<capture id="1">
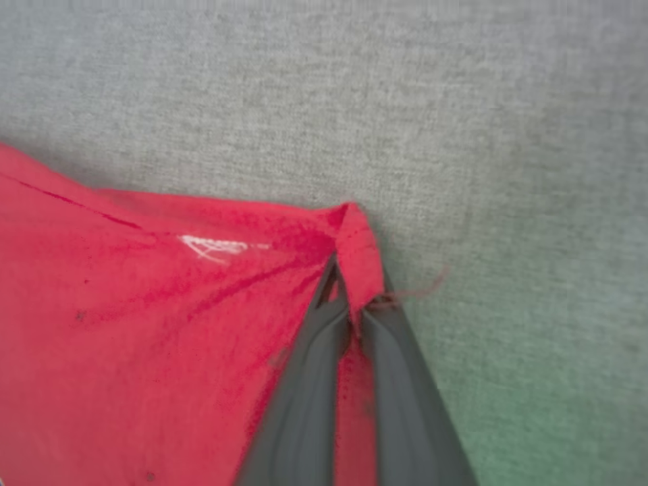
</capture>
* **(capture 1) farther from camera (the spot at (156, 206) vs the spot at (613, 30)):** The spot at (156, 206)
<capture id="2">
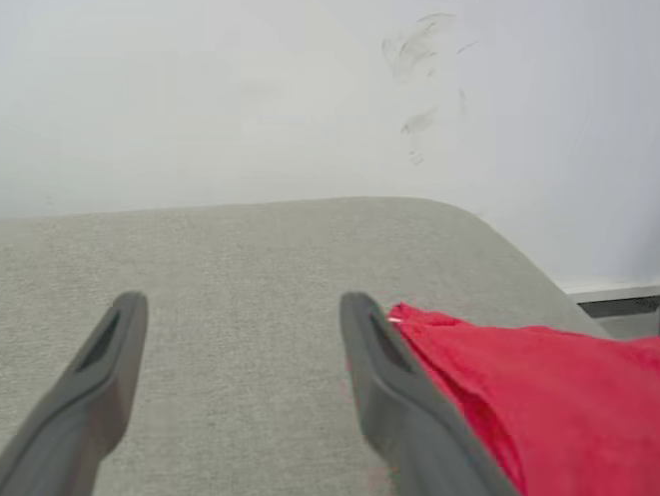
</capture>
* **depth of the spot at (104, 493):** 20.1 centimetres
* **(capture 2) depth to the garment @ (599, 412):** 25.4 centimetres
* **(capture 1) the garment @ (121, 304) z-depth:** 11.6 centimetres
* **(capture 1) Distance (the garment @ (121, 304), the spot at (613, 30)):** 17.1 centimetres
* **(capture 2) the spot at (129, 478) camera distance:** 21.0 centimetres
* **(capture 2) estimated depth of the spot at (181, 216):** 44.6 centimetres
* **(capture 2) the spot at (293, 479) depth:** 22.6 centimetres
